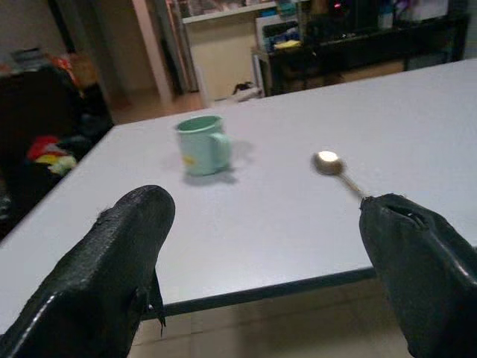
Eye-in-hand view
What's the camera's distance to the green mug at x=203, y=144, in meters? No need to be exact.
Approximately 0.43m.
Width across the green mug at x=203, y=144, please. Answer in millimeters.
Approximately 72mm.
